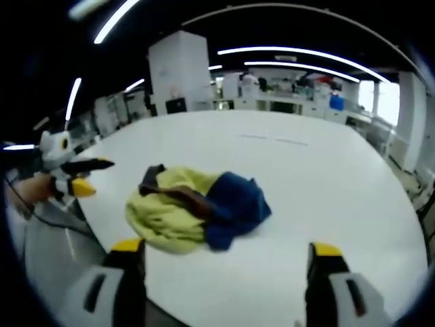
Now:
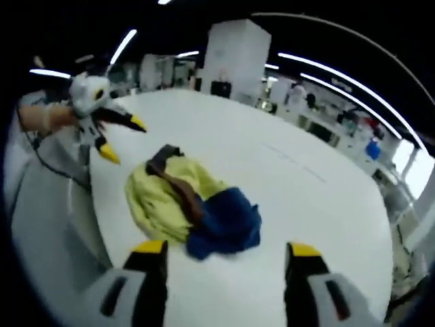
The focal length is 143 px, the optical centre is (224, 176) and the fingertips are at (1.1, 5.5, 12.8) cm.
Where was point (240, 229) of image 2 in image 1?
[247, 205]
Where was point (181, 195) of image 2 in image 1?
[182, 198]
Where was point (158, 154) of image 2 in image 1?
[146, 176]
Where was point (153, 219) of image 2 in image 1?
[165, 230]
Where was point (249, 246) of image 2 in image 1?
[264, 217]
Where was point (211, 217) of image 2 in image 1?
[217, 204]
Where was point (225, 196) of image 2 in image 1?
[222, 182]
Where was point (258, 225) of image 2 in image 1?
[261, 195]
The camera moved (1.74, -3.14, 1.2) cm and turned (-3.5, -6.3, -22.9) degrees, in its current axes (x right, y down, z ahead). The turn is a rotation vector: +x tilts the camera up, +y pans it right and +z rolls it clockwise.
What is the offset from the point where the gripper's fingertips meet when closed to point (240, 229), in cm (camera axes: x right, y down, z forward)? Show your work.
In image 1: (247, 205)
Lens distortion: too large to triangulate
Depth ≈ 19.1 cm
Right of the camera ≈ 2.3 cm
Down from the camera ≈ 7.6 cm
Offset = (right, down, depth) - fingertips = (2.3, 7.6, 19.1) - (1.1, 5.5, 12.8) = (1.2, 2.1, 6.3) cm
Would closing now pinch that exact spot? no
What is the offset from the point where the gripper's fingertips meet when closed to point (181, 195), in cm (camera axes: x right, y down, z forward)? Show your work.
In image 1: (182, 198)
Lens distortion: small
Without the rotation = (182, 198) rotated by (3.5, 6.3, 22.9) degrees = (195, 174)
Disparity in y = 174 - 195 = -21 px
Pixels from centre = 174 - 176 = -2 px
Depth = (focal length × move down - pixels from centre × move ahead) / disparity = (143 × (-3.14) - (-2) × 1.2) / (-21) = (-449.02 - (-2.4)) / (-21) = -446.62 / (-21) = 21.3 cm
Right of the camera = (x - centre x) × depth / focal length = (181 - 224) × 21.3 / 143 = -6.4 cm
Down from the camera = (y - centre y) × depth / focal length = (195 - 176) × 21.3 / 143 = 2.8 cm
Offset = (right, down, depth) - fingertips = (-6.4, 2.8, 21.3) - (1.1, 5.5, 12.8) = (-7.5, -2.7, 8.5) cm
Would closing now pinch that exact spot? no
